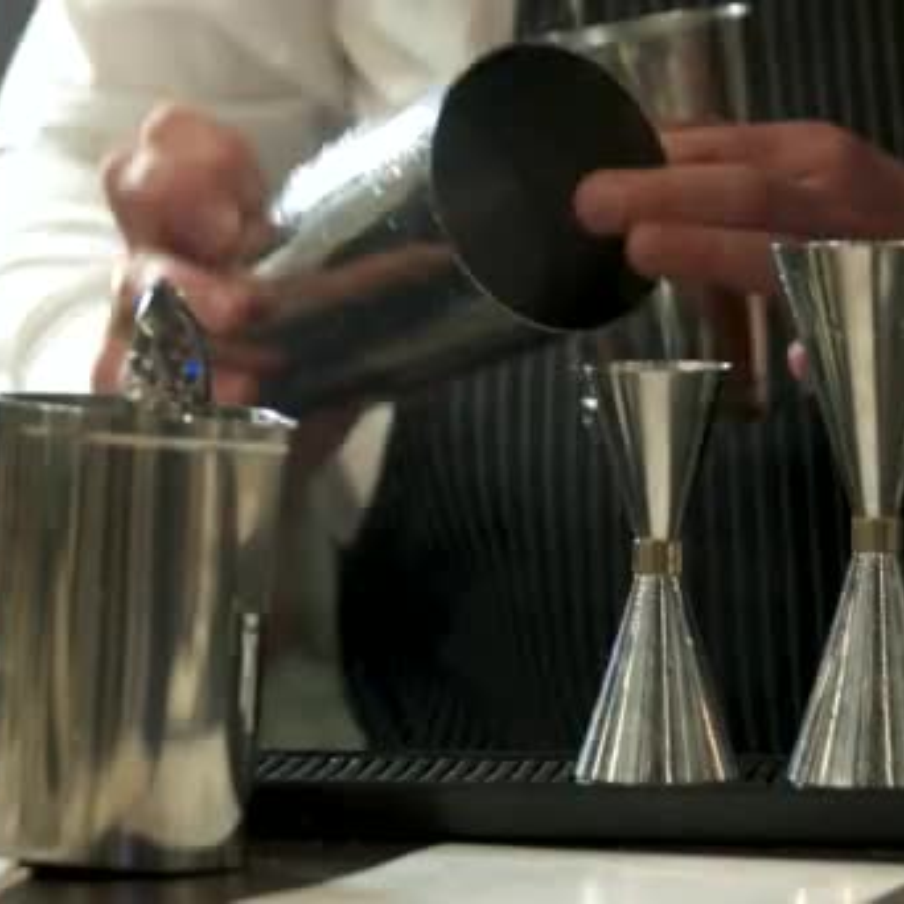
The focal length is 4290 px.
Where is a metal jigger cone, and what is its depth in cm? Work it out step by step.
Position in the image: (876, 453)
Opposite edges: (876, 241), (876, 786)
Size in the image = 786 − 241 = 545 px
Physical size ≈ 13.3 cm
Depth = focal length × physical size ÷ size in the image = 4290 × 13.3 ÷ 545 = 104.7 cm
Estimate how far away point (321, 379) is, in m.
1.255
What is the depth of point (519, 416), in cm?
158.8
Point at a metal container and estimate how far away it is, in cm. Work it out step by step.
Position in the image: (120, 633)
Opposite edges: (104, 865), (136, 405)
Size in the image = √((136 − 104)² + (865 − 405)²) = 461 px
Physical size ≈ 10.5 cm
Depth = focal length × physical size ÷ size in the image = 4290 × 10.5 ÷ 461 = 97.7 cm
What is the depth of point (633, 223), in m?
1.198
